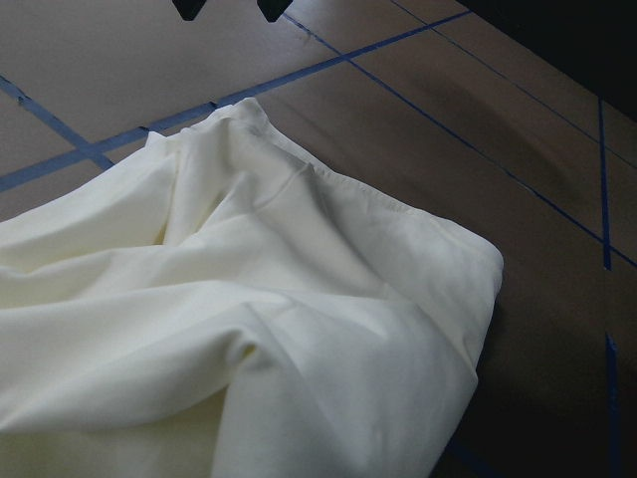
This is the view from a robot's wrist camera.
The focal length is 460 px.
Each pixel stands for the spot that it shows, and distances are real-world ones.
The estimated distance from the point at [282, 188] to the point at [14, 276] is 15.9 cm.
The estimated distance from the point at [536, 153] to the point at [113, 255] is 62.1 cm.
The estimated distance from the point at [152, 207] to the point at [531, 302] is 31.7 cm.
Ranking the point at [14, 276] and the point at [152, 207] by depth, the farther comes out as the point at [152, 207].
The z-distance from the camera to the point at [547, 65] is 116.9 cm.
The camera depth at the point at [282, 188] is 30.7 cm.
